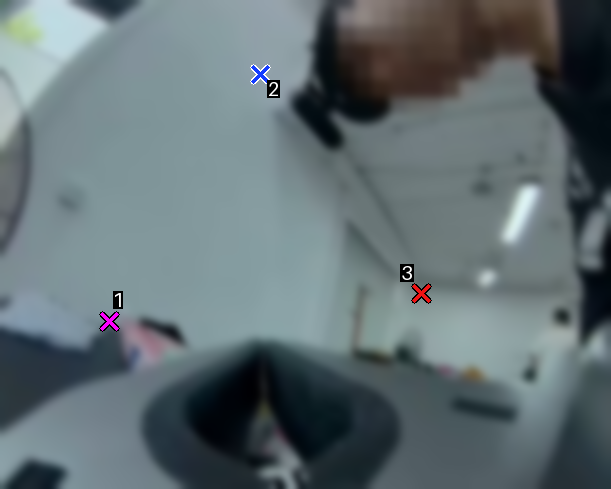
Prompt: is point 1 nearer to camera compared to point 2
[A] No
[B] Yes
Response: [B]

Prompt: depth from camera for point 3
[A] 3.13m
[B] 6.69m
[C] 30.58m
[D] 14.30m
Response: [B]

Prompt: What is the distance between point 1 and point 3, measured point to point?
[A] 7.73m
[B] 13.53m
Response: [A]

